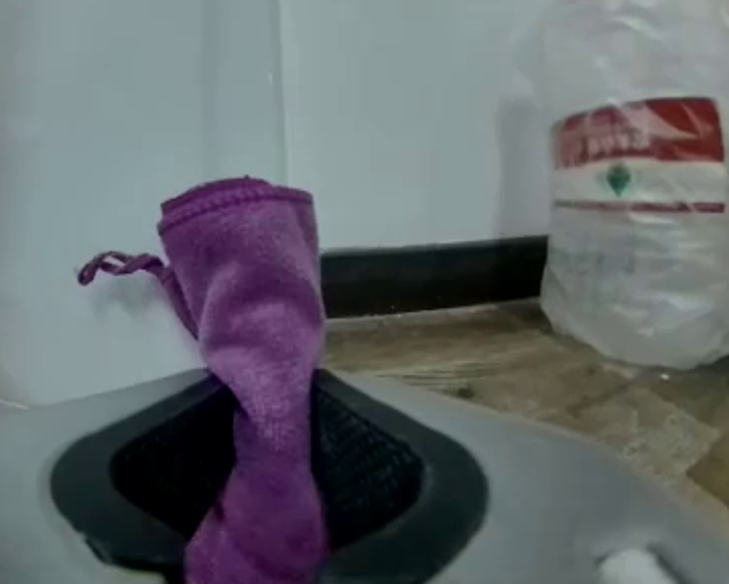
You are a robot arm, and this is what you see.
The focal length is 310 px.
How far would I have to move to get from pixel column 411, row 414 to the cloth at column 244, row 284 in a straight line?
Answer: The distance from pixel column 411, row 414 to the cloth at column 244, row 284 is 2.4 in.
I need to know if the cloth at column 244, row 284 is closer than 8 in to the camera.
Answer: Yes
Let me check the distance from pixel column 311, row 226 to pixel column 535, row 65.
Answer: Going straight from pixel column 311, row 226 to pixel column 535, row 65 covers 20.2 in.
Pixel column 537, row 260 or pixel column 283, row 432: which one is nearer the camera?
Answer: Between pixel column 537, row 260 and pixel column 283, row 432, the one closer to the camera is pixel column 283, row 432.
